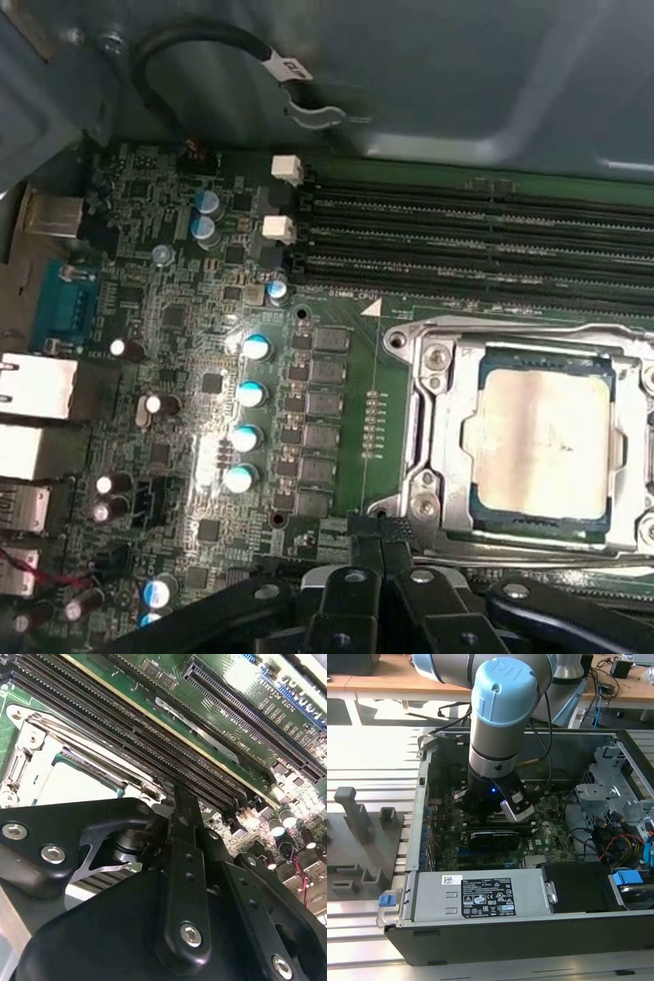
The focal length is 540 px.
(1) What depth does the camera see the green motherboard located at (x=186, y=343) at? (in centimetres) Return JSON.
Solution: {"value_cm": 18.4}
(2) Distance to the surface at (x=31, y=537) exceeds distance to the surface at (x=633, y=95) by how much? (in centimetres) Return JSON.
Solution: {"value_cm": 2.1}
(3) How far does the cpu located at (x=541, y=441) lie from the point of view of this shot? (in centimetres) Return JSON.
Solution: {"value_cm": 16.3}
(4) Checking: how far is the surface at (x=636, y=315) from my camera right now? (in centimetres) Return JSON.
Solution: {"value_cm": 17.4}
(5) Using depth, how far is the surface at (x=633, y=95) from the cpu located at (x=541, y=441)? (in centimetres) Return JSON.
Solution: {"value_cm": 10.2}
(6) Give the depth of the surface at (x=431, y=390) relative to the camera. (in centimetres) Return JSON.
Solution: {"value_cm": 17.1}
